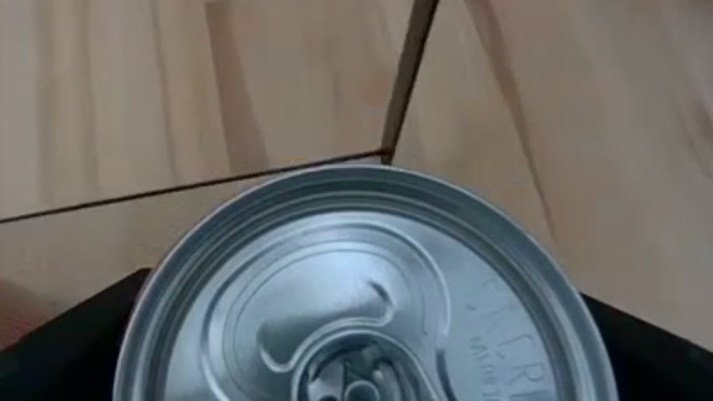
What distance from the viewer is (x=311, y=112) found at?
0.944 feet

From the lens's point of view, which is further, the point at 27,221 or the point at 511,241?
the point at 27,221

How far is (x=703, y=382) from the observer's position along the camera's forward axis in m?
0.070

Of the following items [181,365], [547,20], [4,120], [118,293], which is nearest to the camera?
[181,365]

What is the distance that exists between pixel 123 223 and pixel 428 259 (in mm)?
201

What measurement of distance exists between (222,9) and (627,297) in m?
0.239

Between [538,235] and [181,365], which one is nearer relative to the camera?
[181,365]

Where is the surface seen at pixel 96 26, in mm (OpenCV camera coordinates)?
(-139, -94, 298)

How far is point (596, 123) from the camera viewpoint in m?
0.296

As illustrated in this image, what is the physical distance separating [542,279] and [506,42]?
259 millimetres

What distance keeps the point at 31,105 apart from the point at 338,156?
0.159 metres

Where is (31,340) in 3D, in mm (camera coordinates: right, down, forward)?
(-41, 18, 70)

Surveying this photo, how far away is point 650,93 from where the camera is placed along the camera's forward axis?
30.3 cm

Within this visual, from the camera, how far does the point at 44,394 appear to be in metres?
0.060

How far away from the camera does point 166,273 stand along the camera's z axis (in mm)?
65

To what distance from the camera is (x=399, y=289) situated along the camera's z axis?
0.221 ft

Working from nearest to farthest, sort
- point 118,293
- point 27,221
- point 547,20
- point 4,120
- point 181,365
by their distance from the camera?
point 181,365
point 118,293
point 27,221
point 4,120
point 547,20

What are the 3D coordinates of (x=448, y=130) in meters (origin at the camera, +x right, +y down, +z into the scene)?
(0.043, -0.033, 0.289)

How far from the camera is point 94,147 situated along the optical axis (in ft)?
0.901

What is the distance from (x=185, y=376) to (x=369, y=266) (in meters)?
0.024

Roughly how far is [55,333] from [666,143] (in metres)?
0.292

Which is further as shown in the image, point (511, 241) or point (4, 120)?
point (4, 120)

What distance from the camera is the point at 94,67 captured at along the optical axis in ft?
0.949
